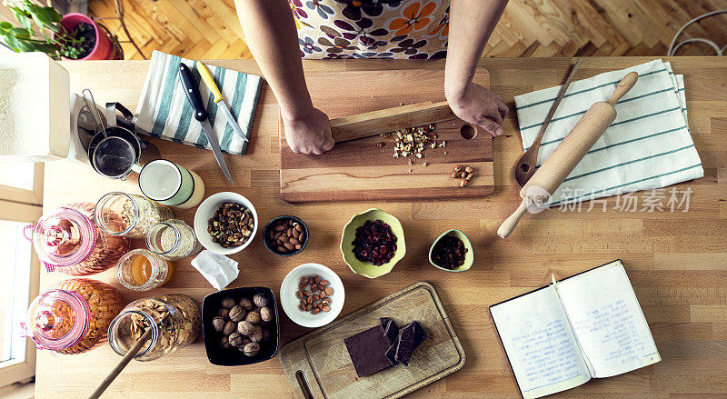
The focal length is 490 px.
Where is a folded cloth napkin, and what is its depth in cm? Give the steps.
Position in the image: (626, 140)
Endpoints: (521, 131), (690, 134)
Apparent span = √((690 − 521)² + (134 − 131)²) = 169 px
Real span ≈ 33.2 cm
Distance = focal length × real span / apparent span = 490 × 33.2 / 169 = 96.3 cm
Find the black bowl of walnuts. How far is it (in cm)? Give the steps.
Position in the image: (240, 325)
Endpoints: (210, 362), (271, 290)
Apparent span = √((271 − 210)² + (362 − 290)²) = 94 px
Real span ≈ 16.9 cm
Distance = focal length × real span / apparent span = 490 × 16.9 / 94 = 88.1 cm
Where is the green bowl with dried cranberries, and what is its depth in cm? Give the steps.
Position in the image: (367, 250)
Endpoints: (358, 274), (386, 213)
Apparent span = √((386 − 358)² + (274 − 213)²) = 67 px
Real span ≈ 12.8 cm
Distance = focal length × real span / apparent span = 490 × 12.8 / 67 = 93.6 cm
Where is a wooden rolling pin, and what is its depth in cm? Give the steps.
Position in the image: (568, 154)
Endpoints: (499, 234), (637, 74)
Apparent span = √((637 − 499)² + (234 − 74)²) = 211 px
Real span ≈ 38.5 cm
Distance = focal length × real span / apparent span = 490 × 38.5 / 211 = 89.4 cm
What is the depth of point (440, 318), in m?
0.939
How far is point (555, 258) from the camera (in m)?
0.953
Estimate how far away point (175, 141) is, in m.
0.953
